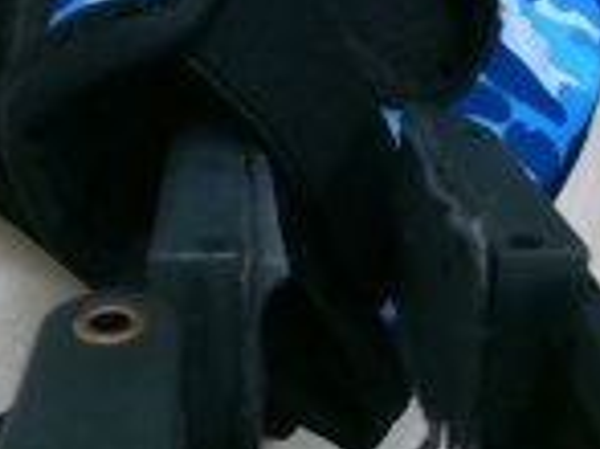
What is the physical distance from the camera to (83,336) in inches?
2.64

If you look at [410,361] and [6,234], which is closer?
[410,361]

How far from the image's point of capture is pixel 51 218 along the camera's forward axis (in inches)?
3.51

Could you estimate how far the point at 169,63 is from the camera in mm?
81

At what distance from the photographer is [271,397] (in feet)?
0.315

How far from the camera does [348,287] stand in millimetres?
93

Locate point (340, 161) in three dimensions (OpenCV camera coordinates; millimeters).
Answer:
(4, -7, 91)

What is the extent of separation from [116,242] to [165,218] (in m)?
0.019

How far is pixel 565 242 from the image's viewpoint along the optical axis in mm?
73

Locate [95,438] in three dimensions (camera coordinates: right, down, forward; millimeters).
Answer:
(-13, 14, 58)

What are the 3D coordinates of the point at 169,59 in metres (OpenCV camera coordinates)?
(-0.012, -0.015, 0.080)

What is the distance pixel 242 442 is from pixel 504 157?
0.036 m

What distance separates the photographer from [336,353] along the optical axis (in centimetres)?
9.5

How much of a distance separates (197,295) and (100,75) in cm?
2.4

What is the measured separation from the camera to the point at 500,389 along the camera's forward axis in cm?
7.6

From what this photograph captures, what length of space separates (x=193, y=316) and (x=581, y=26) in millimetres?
88

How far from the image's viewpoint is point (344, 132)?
9.1cm

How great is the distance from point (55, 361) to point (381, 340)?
0.137 ft

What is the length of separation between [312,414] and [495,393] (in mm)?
28

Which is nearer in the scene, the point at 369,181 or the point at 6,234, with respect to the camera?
the point at 369,181
